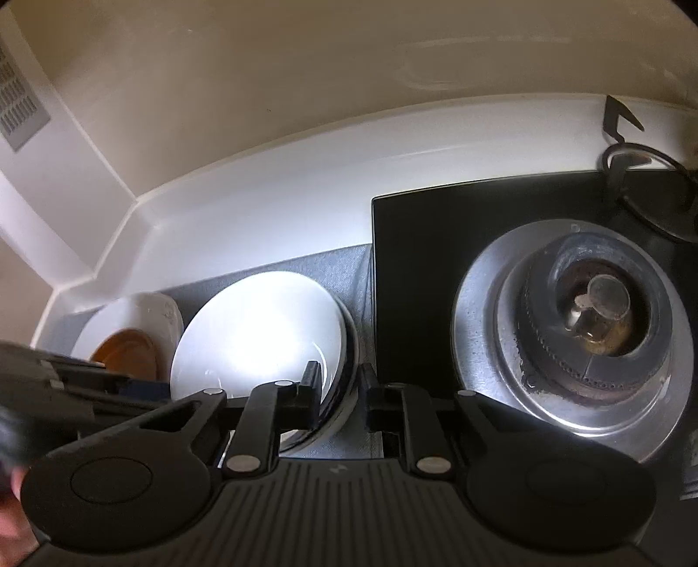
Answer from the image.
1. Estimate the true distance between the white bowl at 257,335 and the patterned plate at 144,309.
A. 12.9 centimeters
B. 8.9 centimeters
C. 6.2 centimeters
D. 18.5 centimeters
D.
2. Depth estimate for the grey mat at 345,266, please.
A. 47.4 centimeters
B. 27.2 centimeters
B.
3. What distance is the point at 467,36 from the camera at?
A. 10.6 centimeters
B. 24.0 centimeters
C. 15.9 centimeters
B.
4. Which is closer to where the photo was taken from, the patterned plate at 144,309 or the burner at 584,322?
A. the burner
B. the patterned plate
A.
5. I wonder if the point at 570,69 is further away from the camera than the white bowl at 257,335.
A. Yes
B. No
A.
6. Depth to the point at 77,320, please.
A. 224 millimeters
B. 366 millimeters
B.
